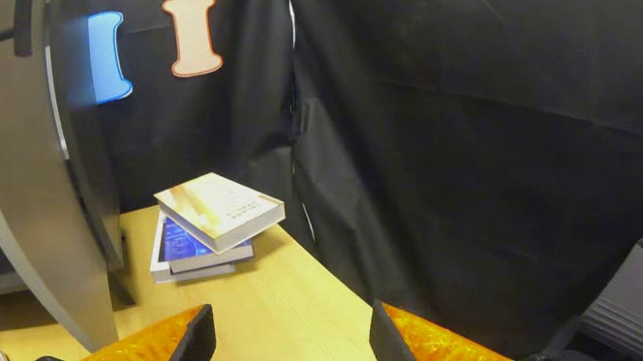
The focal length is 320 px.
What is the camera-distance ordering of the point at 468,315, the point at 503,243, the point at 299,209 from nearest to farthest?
the point at 503,243 → the point at 468,315 → the point at 299,209

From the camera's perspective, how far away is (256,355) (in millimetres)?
366

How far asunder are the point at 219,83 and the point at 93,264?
2.537 ft

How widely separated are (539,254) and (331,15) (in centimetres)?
89.6

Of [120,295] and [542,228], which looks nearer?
[120,295]

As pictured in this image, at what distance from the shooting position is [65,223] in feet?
0.746

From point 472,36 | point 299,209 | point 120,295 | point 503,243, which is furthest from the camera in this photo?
point 299,209

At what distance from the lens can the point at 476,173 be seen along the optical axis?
0.628 metres

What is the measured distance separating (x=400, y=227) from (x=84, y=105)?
823mm

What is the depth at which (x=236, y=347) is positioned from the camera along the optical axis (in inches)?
14.81

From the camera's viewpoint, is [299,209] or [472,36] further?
[299,209]

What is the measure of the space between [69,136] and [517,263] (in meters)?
0.880

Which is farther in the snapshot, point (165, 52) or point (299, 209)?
point (299, 209)

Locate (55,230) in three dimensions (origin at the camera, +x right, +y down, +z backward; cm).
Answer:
(-23.3, 5.1, -19.3)

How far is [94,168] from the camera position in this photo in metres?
0.370

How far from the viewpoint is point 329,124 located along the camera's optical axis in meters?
0.969

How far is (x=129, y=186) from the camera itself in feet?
2.479

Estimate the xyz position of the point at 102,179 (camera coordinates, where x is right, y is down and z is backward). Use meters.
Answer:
(-0.363, -0.002, -0.418)

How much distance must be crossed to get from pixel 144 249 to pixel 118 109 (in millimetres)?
429

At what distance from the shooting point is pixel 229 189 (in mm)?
653

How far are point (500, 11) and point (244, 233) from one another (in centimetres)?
70.3

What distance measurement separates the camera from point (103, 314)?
0.233 metres

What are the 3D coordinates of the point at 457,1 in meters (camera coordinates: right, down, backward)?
(0.299, -0.425, -0.499)
